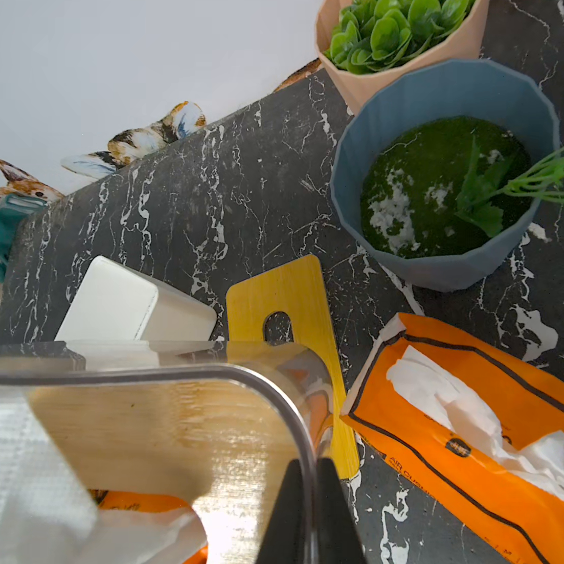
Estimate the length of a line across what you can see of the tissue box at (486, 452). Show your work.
Real size ≈ 10.0 cm
Edge pixels: (452, 512), (535, 368)
Size in the image = √((535 − 452)² + (512 − 368)²) = 166 px
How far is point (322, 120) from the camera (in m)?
0.432
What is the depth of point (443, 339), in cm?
24.2
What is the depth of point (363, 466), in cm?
30.4
